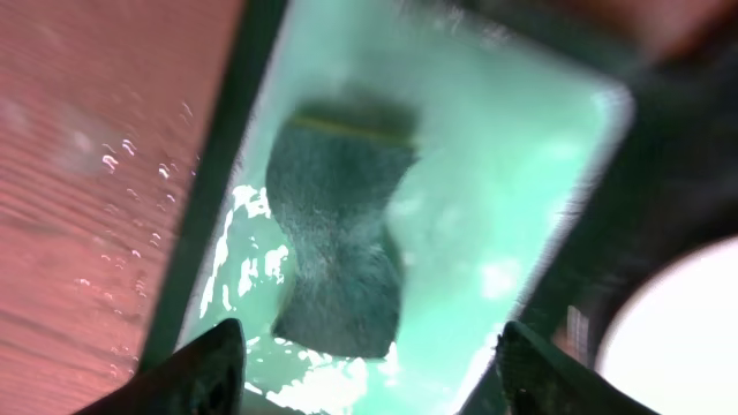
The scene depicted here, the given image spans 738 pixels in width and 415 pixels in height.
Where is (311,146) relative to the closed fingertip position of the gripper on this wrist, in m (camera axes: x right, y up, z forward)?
(-0.027, 0.062, 0.080)

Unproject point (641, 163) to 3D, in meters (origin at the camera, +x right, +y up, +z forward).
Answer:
(0.139, 0.023, 0.192)

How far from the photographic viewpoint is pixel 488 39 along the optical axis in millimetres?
174

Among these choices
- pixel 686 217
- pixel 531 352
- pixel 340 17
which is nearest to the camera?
pixel 531 352

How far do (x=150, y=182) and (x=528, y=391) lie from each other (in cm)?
19.8

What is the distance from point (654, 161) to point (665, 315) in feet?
0.305

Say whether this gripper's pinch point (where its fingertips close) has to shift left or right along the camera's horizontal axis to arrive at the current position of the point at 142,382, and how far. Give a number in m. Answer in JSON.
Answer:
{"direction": "left", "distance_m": 0.038}

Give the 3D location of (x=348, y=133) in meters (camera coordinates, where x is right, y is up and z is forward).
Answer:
(-0.011, 0.037, 0.186)

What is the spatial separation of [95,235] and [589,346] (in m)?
0.293

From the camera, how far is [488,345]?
0.722 feet

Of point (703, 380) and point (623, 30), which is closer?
point (623, 30)

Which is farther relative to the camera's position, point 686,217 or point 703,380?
point 703,380

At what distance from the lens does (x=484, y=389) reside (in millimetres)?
222

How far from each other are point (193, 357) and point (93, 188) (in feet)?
0.572

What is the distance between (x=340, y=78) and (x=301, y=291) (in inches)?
4.20

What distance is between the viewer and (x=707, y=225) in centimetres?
20.3

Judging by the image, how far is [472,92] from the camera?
7.11 inches

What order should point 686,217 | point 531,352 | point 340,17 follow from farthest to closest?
point 686,217 > point 340,17 > point 531,352

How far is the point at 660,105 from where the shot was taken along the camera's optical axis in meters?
0.183

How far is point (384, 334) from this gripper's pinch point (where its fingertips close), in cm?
11.2

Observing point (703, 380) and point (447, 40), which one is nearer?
point (447, 40)

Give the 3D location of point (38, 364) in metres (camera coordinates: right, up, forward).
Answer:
(-0.204, -0.096, 0.227)

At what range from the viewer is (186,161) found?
0.638ft

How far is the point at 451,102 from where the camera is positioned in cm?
18.2

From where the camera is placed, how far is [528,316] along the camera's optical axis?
0.700ft

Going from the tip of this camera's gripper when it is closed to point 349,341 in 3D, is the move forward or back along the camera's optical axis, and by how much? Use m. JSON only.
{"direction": "forward", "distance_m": 0.101}

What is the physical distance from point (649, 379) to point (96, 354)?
0.340m
